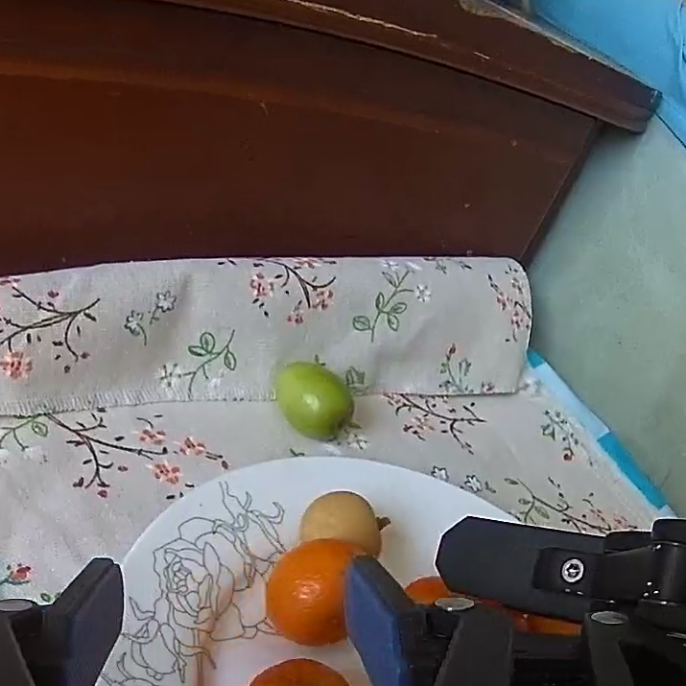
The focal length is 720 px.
(1) Using screen coordinates where y increases downward, is the dy needed to move a cursor from the pale round fruit at (341, 515) to the green fruit at (314, 398) positive or negative?
a) negative
b) positive
Solution: a
(2) Reading the image line by line, starting at the top like a page of text, which of the pale round fruit at (341, 515) or the green fruit at (314, 398) comes later?
a) the green fruit
b) the pale round fruit
Solution: b
